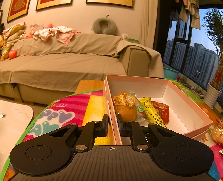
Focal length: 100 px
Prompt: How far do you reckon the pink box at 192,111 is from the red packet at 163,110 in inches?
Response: 3.0 inches.

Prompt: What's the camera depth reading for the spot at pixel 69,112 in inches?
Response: 8.2 inches.

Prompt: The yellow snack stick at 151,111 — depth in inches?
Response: 7.9 inches.

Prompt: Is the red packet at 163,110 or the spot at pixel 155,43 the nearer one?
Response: The red packet at 163,110.

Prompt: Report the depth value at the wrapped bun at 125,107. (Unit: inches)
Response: 8.0 inches.

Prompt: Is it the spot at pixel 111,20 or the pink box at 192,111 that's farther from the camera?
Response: The spot at pixel 111,20.

